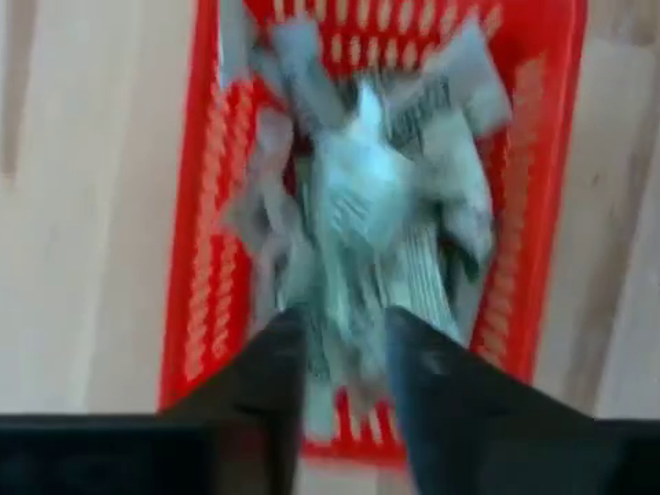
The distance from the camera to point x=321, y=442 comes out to 14 centimeters.
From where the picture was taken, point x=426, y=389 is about 8 centimeters away.
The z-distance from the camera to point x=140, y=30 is 18 centimeters.
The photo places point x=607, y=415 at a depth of 20 centimeters.
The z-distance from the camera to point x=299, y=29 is 14 centimeters.
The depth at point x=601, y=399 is 20 centimeters.
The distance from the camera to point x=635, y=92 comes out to 19 centimeters.
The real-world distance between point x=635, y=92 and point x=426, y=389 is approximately 18 centimeters.
